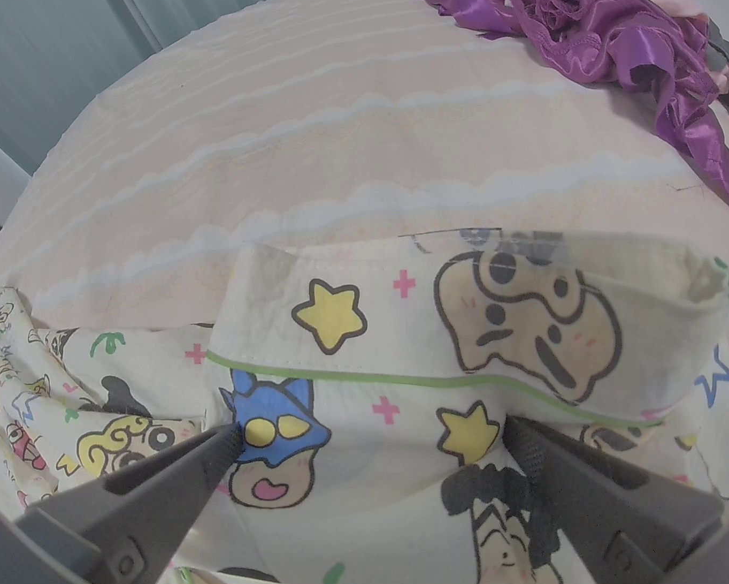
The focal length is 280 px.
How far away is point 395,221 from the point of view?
0.10 m

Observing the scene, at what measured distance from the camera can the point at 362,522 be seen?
64 mm

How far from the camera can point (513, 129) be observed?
0.377 ft

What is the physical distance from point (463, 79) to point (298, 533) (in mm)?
232

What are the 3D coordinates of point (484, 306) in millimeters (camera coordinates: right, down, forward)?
(37, 4, 82)

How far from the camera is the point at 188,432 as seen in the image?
85 millimetres

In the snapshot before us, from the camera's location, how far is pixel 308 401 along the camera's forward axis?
0.08 m

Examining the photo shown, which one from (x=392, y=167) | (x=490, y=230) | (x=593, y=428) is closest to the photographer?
(x=593, y=428)

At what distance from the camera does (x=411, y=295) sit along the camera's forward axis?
0.296 ft

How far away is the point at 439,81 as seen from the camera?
14.4 cm

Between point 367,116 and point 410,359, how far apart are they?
130 mm

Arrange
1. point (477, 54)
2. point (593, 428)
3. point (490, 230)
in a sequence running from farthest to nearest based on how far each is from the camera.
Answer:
point (477, 54)
point (490, 230)
point (593, 428)

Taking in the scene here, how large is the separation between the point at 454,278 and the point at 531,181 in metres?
0.06

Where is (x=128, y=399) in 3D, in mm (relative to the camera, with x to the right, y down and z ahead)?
(-103, 47, 94)

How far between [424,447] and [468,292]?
0.05 meters

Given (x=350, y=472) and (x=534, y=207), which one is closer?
(x=350, y=472)

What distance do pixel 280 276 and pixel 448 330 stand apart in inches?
2.39

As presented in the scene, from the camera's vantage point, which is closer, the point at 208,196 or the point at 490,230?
the point at 490,230

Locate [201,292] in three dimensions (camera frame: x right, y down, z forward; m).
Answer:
(-0.070, 0.000, 0.109)

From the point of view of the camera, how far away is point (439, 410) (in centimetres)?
7.4

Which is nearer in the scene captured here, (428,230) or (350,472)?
(350,472)

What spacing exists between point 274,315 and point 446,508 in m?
0.08

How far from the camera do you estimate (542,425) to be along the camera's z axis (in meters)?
0.07
